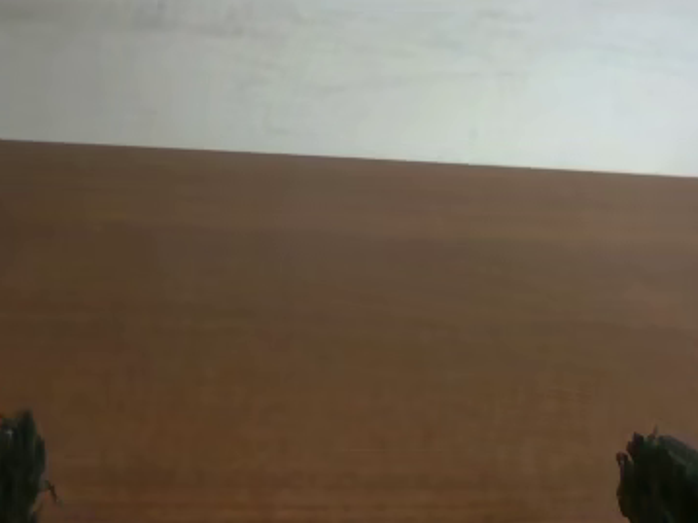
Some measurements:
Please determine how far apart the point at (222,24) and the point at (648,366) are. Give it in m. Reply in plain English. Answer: The point at (222,24) and the point at (648,366) are 0.439 m apart.
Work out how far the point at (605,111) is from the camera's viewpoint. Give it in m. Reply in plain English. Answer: The camera is separated from the point at (605,111) by 0.602 m.
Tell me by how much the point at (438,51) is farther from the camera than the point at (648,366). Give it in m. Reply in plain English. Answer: The front-to-back separation from the point at (648,366) back to the point at (438,51) is 0.183 m.
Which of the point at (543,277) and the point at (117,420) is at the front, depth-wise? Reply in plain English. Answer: Weighing the point at (543,277) against the point at (117,420) for camera distance, the nearer is the point at (117,420).
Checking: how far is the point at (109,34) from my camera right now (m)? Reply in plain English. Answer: The distance between the camera and the point at (109,34) comes out to 0.561 m.
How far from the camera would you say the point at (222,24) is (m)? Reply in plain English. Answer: Seen from the camera, the point at (222,24) lies at a depth of 0.557 m.
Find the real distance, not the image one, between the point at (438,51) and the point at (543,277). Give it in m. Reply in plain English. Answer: Measured point to point, the point at (438,51) and the point at (543,277) are 0.237 m apart.
